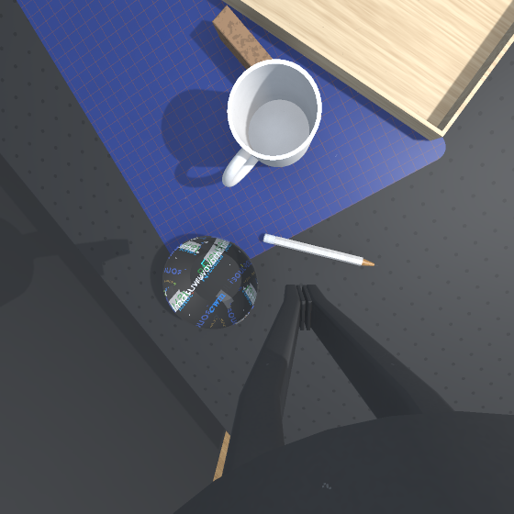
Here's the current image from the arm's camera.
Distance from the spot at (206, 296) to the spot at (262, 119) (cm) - 21 centimeters
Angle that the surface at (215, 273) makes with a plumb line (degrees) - 90 deg
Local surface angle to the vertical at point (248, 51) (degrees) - 90 deg
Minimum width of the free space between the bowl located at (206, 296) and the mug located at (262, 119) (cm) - 6 centimeters
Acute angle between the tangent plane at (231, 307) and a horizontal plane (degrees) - 48 deg
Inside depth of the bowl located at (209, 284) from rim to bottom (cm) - 3 centimeters
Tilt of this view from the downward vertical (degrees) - 13 deg
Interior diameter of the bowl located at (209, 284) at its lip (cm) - 10 centimeters
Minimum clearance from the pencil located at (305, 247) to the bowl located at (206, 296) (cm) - 3 centimeters
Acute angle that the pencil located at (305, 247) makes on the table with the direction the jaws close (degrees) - 13 deg
